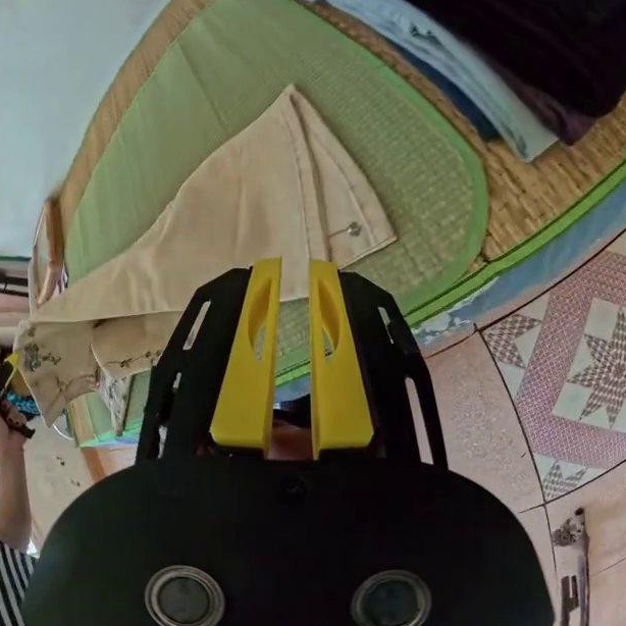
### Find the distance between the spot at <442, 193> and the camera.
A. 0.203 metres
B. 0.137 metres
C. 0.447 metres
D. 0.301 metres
A

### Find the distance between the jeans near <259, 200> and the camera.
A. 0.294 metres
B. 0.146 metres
A

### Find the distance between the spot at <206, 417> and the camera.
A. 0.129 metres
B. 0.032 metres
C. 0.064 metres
C

